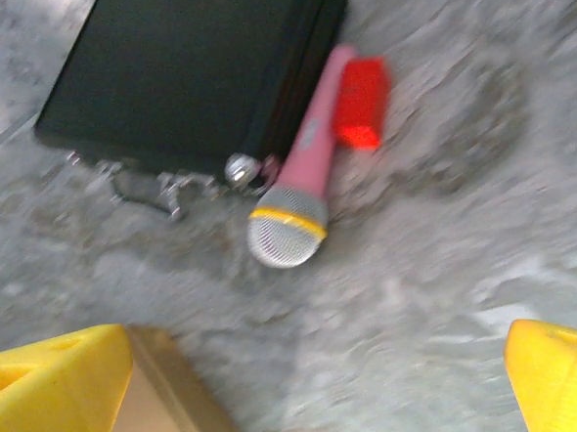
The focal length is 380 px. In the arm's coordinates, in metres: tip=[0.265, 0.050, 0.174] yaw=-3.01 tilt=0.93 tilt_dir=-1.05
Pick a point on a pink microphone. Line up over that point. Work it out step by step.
Pink microphone: at (294, 193)
Spot straight below the gripper: (442, 347)
Gap right in the image ≈ -0.073 m
Gap up in the image ≈ 0.097 m
Image right, in the arm's axes = (cos(yaw), sin(yaw)) = (cos(-3.01), sin(-3.01)) = (-0.991, -0.131)
Image up, in the arm's axes = (-sin(yaw), cos(yaw)) = (0.131, -0.991)
Move = gap right * image right + gap up * image up = -0.073 * (-0.991, -0.131) + 0.097 * (0.131, -0.991) = (0.085, -0.087) m
Goal = tip + move = (0.265, 0.050) + (0.085, -0.087) = (0.350, -0.037) m
Length of the move = sqrt(0.085^2 + (-0.087)^2) = 0.122 m
Lined up to begin with (within 0.02 m)? 0.122 >= 0.02, so no
